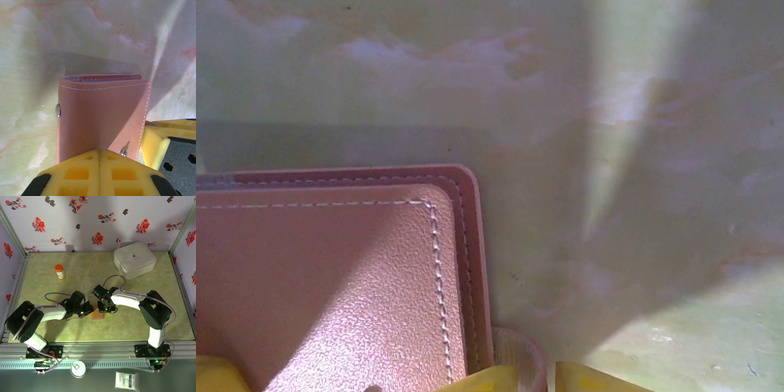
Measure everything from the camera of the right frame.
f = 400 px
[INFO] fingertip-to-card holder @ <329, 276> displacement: 4 cm left, then 3 cm up, then 0 cm forward
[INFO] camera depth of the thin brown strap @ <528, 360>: 10 cm
